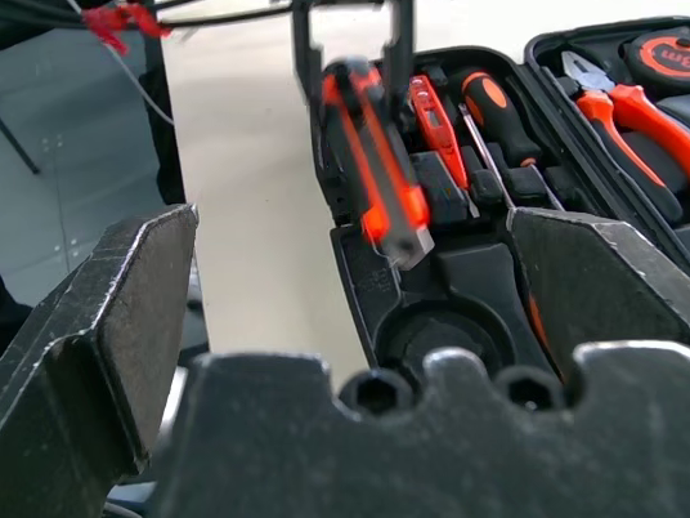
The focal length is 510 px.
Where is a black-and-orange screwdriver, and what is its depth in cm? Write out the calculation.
Location: (494, 114)
Endpoints: (486, 134), (517, 110)
Apparent size = sqrt((517 - 486)^2 + (134 - 110)^2) = 39 px
Real size: about 2.4 cm
Depth = focal length * real size / apparent size = 510 * 2.4 / 39 = 31.4 cm
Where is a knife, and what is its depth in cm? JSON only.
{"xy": [379, 177], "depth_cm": 25.7}
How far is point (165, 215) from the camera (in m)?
0.088
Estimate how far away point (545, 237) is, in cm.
9.0
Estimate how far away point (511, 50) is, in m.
0.373
